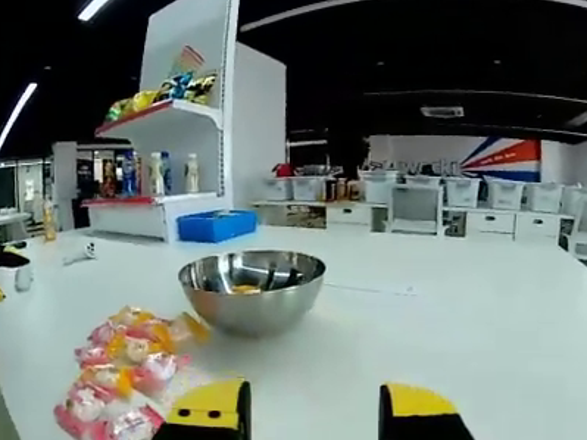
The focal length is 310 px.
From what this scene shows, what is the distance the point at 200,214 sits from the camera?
1.24 metres

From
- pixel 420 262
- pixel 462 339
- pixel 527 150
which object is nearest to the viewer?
pixel 462 339

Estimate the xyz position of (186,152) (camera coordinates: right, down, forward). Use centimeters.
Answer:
(-50.9, -32.1, 138.3)

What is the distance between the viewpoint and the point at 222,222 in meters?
1.09

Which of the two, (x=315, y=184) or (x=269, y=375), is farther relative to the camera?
(x=315, y=184)

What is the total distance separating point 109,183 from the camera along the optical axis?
4.530 feet

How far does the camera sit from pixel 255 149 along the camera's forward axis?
334.1 centimetres

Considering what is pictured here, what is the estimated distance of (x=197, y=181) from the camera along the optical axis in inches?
54.04

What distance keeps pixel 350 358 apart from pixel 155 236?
100.1 centimetres

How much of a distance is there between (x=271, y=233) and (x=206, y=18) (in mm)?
1157

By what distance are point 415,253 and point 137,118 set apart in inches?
47.37

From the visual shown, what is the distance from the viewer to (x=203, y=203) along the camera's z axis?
4.123 feet

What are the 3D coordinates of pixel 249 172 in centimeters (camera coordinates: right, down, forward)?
(-47.3, -50.2, 327.0)

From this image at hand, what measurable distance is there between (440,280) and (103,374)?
24.04 inches

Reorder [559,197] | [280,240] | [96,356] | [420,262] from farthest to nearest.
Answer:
[559,197], [280,240], [420,262], [96,356]

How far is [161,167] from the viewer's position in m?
1.16

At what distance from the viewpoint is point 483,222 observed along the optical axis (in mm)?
2044

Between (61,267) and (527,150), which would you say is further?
(527,150)

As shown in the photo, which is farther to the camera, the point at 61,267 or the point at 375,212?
the point at 375,212

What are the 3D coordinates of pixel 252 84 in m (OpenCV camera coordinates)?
(-0.482, -1.517, 3.234)

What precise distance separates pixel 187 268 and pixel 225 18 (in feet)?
4.43

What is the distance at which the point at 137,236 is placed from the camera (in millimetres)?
1236

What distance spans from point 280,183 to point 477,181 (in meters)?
1.78
